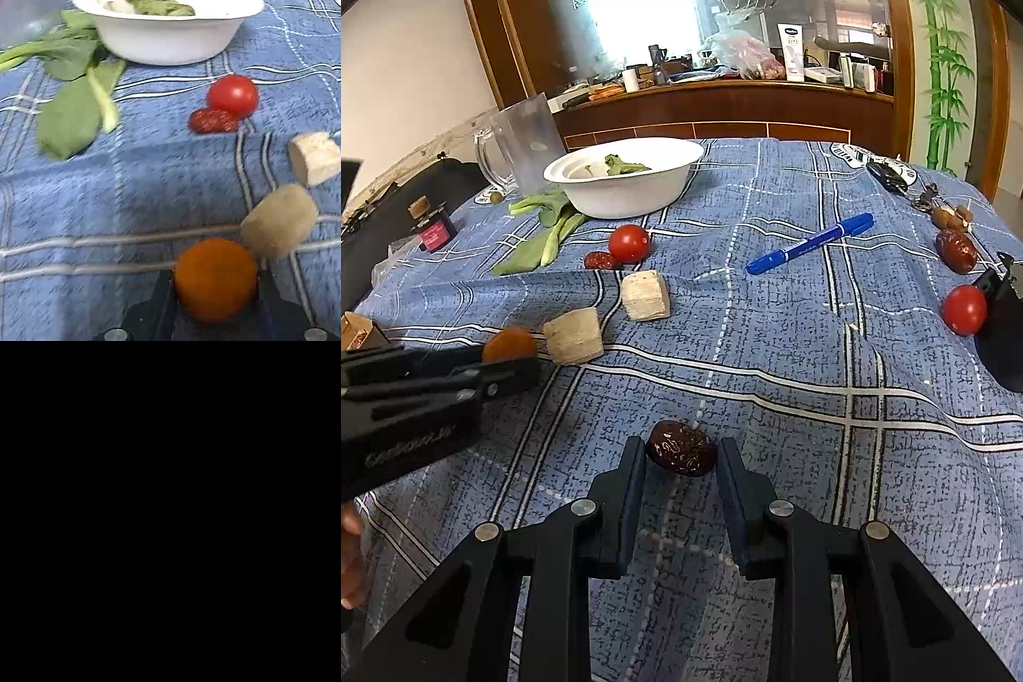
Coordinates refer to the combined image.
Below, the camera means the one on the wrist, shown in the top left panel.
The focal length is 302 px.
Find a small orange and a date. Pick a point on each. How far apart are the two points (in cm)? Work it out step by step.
Small orange: at (215, 278), depth ≈ 10.6 cm
Date: at (211, 121), depth ≈ 17.4 cm
Difference across the image ≈ 7.5 cm
Depth difference = 17.4 − 10.6 = 6.8 cm
Straight-line distance = √(difference across the image² + depth difference²) = √(7.5² + 6.8²) = 10.1 cm
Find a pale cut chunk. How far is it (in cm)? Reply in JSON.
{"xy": [278, 220], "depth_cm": 12.9}
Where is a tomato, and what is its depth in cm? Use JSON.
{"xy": [231, 95], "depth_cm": 17.8}
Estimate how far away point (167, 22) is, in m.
0.167
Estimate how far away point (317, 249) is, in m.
0.146
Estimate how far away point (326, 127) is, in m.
0.187
